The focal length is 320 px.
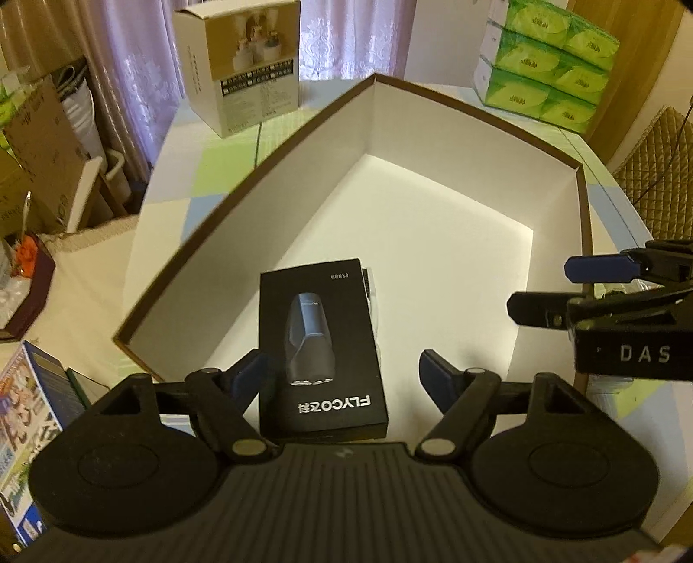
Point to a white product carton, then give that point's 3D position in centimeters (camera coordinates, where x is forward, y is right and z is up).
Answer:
(243, 65), at (32.9, -12.8, 26.4)

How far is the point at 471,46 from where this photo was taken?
3.303ft

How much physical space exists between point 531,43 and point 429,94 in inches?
13.63

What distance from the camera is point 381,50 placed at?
44.67 inches

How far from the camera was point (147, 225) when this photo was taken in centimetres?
31.6

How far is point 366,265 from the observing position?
310mm

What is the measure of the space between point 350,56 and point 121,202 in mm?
1195

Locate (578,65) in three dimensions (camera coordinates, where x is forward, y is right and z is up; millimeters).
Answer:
(396, 447, 406)

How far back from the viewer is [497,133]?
28.9 centimetres

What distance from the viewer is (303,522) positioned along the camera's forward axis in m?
0.04

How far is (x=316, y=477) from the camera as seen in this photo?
0.169ft

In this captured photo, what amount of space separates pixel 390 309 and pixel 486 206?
19.3 centimetres

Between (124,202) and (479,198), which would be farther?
(124,202)

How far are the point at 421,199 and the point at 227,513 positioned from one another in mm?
364

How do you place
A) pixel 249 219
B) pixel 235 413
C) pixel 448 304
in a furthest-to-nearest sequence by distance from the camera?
pixel 448 304 > pixel 249 219 > pixel 235 413

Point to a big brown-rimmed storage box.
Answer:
[243, 204]

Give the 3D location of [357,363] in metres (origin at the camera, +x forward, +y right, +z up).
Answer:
(0.200, 0.008, -0.055)

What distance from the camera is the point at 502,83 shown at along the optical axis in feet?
1.55

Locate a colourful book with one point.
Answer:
(26,425)

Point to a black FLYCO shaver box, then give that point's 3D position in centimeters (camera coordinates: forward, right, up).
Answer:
(321,351), at (20.6, -1.6, -4.9)

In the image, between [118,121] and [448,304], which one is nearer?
[448,304]
